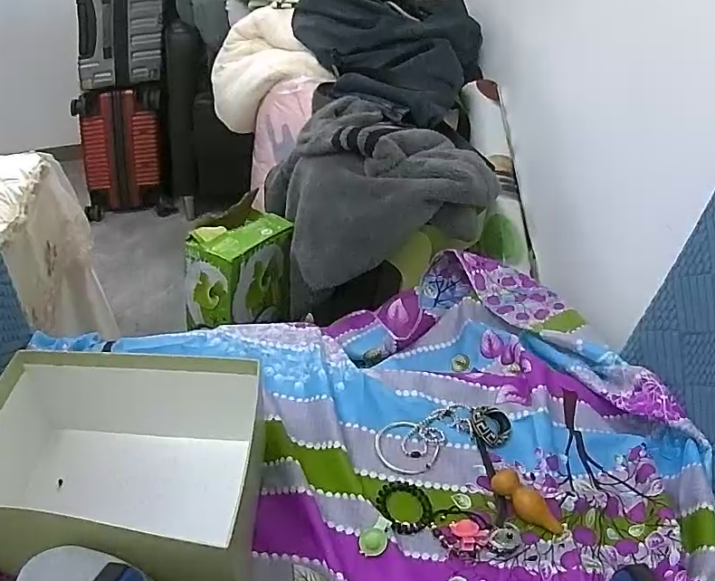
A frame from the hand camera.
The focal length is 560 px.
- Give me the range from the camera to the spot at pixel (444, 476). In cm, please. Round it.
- approximately 51 centimetres
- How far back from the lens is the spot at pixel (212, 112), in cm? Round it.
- approximately 146 centimetres
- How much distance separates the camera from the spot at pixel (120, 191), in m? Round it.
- approximately 1.67 metres
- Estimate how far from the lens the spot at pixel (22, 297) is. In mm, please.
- approximately 646 millimetres
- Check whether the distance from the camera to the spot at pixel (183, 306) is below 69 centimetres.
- no
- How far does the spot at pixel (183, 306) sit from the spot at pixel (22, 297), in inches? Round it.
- approximately 29 inches
